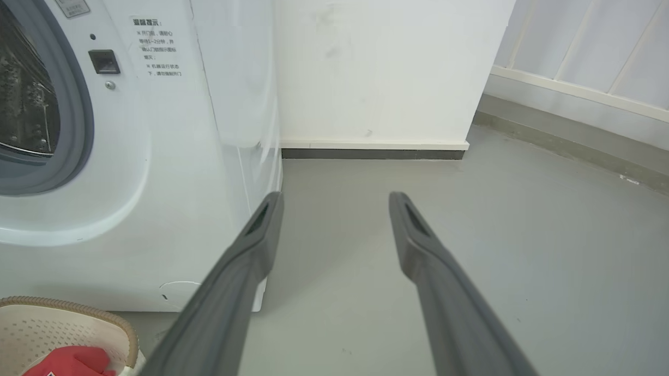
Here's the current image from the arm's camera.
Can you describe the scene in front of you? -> I see a white front-loading washing machine on the left, with a basket holding something red in front of it. The floor is smooth and grey, and there is a white wall or panel with a dark strip along its base. My two grey gripper fingers reach in from the bottom of the view.
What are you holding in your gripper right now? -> Nothing, the gripper is empty
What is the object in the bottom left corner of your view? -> A light-coloured basket with a brown rim
Range to the basket at column 66, row 313? Answer in m. Number only. -> 0.392
